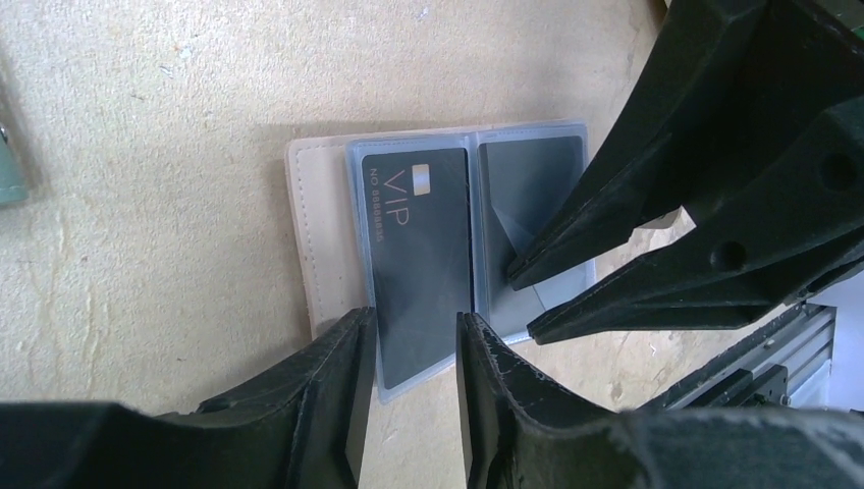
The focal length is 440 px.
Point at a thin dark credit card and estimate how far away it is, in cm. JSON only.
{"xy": [415, 182], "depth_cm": 15.7}
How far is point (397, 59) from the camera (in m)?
0.173
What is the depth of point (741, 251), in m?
0.115
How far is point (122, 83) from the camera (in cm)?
12.3
